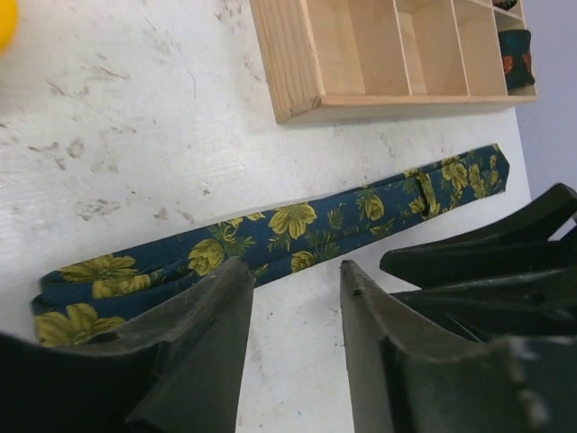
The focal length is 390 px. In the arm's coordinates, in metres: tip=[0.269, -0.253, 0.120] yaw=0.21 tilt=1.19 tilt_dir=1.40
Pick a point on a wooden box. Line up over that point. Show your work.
Wooden box: pixel (368, 58)
Where the gripper would land: (181, 270)
Error right in the picture ≈ 0.162 m
Error up in the picture ≈ 0.194 m
Picture right, in the arm's axes = (cos(yaw), sin(yaw)) = (cos(0.21), sin(0.21)) = (0.978, 0.208)
Picture up, in the arm's axes = (-sin(yaw), cos(yaw)) = (-0.208, 0.978)
Move = error right × picture right + error up × picture up = 0.162 × (0.978, 0.208) + 0.194 × (-0.208, 0.978) = (0.118, 0.223) m
Goal = tip + move = (0.269, -0.253) + (0.118, 0.223) = (0.387, -0.030) m
Distance to move = √(0.118² + 0.223²) = 0.252 m
Already lined up (within 0.02 m)? 0.252 ≥ 0.02, so no
